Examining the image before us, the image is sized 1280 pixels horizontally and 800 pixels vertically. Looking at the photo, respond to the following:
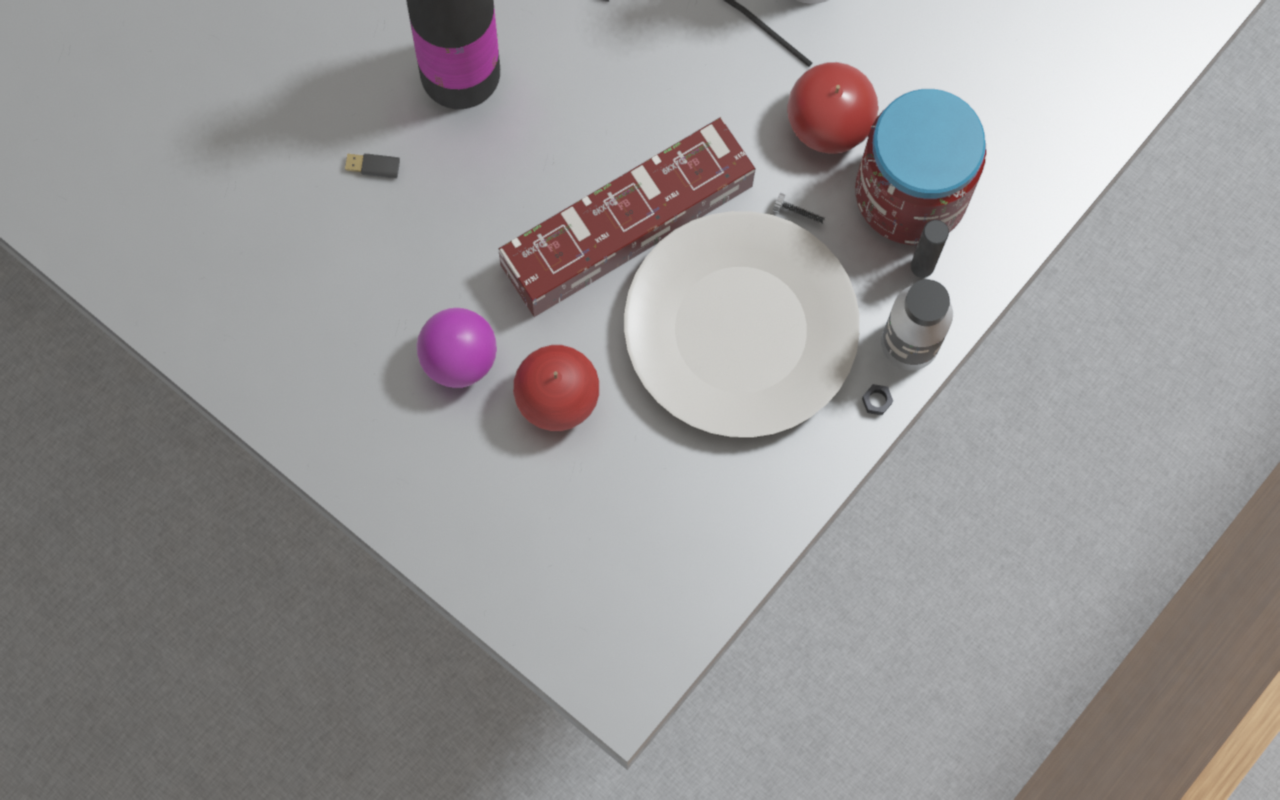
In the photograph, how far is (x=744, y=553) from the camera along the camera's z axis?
1778mm

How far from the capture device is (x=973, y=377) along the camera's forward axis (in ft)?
9.038

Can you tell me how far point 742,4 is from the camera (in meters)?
1.885

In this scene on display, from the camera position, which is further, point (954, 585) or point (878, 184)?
point (954, 585)

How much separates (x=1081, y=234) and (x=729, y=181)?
1081 millimetres

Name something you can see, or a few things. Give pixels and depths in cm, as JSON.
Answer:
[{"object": "plate", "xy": [742, 324], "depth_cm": 181.7}, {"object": "bolt", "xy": [795, 209], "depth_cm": 183.5}]

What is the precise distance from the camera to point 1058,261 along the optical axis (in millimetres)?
2790

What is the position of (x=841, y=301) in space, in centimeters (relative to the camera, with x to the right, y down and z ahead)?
(14.4, -7.1, 180.9)

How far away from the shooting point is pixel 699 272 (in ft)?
5.986

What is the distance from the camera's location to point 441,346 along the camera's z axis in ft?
5.765

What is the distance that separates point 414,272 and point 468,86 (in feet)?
0.458

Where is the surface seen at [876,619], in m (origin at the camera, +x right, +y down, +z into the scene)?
(0.252, 0.234, 2.684)

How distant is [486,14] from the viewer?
173.1 centimetres

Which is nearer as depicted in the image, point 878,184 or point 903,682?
point 878,184

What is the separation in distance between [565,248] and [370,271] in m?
0.148

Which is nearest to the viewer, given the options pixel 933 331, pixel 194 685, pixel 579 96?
pixel 933 331

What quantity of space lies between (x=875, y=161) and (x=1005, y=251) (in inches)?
5.68

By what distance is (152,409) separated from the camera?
2732 millimetres
